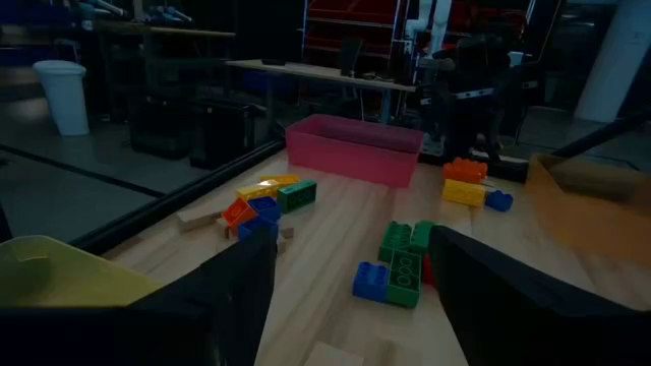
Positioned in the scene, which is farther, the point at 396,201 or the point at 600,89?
the point at 600,89

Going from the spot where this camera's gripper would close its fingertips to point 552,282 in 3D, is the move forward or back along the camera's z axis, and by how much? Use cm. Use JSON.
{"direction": "back", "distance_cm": 4.2}

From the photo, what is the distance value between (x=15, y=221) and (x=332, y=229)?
2.162 metres

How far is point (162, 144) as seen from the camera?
280.5cm

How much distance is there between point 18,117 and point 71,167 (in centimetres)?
160.7

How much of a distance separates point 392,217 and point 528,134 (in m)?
4.064

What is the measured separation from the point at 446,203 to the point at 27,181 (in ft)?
9.012

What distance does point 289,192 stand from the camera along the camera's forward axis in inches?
18.19

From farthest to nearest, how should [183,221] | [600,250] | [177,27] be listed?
[177,27], [600,250], [183,221]

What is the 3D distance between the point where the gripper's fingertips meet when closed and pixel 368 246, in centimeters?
31.6

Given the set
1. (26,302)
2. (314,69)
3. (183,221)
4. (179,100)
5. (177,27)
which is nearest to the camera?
(26,302)

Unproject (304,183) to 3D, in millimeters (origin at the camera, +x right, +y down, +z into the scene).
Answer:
(-34, -4, 493)

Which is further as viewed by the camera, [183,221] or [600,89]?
[600,89]

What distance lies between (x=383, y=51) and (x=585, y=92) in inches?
104.67

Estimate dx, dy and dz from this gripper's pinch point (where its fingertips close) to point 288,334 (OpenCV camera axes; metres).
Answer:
(-0.044, 0.109, 0.173)

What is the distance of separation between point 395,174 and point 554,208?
245 mm

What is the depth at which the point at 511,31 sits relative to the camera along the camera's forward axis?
54.5cm

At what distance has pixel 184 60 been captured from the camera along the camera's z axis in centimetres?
334.7

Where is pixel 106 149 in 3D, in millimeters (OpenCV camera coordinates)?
(-1896, -310, 2795)

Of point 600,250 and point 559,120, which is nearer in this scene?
point 600,250

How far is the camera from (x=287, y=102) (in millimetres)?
4196

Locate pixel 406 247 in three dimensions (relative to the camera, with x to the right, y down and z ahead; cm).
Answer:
(9.1, 7.1, 38.3)

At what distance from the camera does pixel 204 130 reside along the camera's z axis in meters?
2.521

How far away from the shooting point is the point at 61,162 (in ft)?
8.183

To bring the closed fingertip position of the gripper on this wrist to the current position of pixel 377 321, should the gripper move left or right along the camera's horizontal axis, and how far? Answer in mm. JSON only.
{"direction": "right", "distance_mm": 36}

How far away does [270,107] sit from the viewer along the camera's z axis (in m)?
3.485

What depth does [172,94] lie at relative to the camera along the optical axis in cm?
272.3
